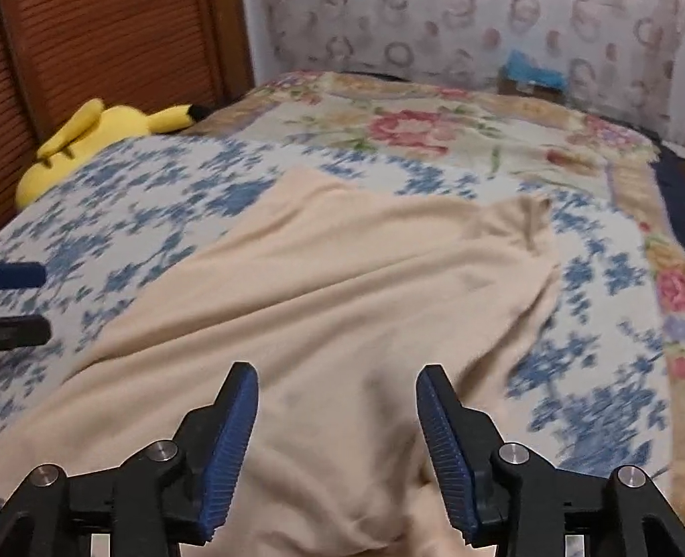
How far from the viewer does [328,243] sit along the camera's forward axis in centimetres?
30.6

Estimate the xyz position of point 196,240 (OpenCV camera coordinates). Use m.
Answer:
(-0.125, -0.032, 0.337)

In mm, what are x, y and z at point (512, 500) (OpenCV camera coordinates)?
(32, 42, 65)

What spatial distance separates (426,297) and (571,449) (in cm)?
12.3

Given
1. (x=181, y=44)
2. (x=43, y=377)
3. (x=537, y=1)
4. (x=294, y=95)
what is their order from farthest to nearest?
(x=537, y=1) → (x=294, y=95) → (x=181, y=44) → (x=43, y=377)

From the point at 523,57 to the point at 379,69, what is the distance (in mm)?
769

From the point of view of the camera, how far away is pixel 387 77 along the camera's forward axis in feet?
4.525

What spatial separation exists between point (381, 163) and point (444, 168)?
0.064 meters

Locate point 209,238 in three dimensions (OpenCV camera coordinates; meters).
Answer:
(-0.113, -0.033, 0.338)

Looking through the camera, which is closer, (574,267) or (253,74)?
(574,267)

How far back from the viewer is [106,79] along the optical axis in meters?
0.902

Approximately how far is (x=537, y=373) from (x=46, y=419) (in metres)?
0.293

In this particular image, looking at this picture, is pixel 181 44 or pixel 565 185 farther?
pixel 181 44

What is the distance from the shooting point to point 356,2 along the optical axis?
69.84 inches

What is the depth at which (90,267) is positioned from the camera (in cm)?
32.6

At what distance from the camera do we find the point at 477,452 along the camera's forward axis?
7.9cm

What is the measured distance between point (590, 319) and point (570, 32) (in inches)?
74.85

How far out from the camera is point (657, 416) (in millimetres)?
186

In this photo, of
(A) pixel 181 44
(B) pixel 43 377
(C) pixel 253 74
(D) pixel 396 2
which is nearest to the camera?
(B) pixel 43 377

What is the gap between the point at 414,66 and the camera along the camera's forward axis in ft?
6.266

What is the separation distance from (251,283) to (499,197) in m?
0.232

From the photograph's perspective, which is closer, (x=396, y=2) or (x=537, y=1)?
(x=537, y=1)

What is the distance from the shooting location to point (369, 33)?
1.871 m
